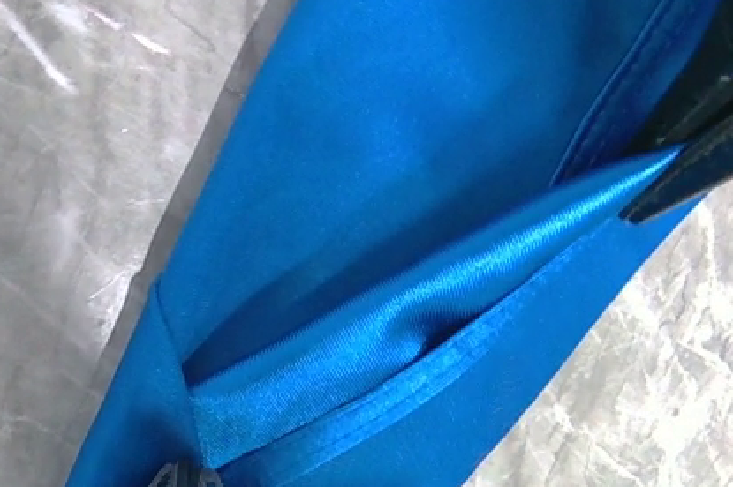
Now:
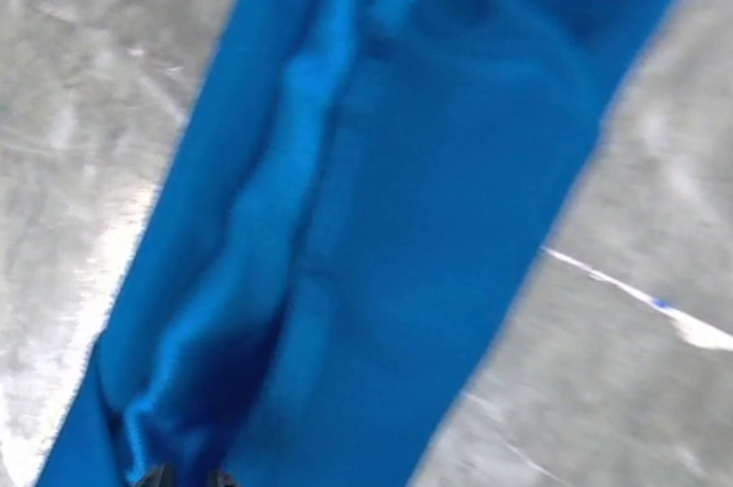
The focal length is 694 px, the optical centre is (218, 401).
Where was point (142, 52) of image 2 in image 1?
out of view
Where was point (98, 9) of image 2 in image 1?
out of view
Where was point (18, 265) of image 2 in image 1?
out of view
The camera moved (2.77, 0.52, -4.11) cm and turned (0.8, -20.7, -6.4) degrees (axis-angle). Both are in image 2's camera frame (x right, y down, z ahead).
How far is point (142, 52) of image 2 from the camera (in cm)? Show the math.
In image 1: out of view, so can't triangulate
Depth by eye ≈ 16.2 cm
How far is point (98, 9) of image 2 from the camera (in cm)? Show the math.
In image 1: out of view, so can't triangulate
Depth by eye ≈ 16.0 cm
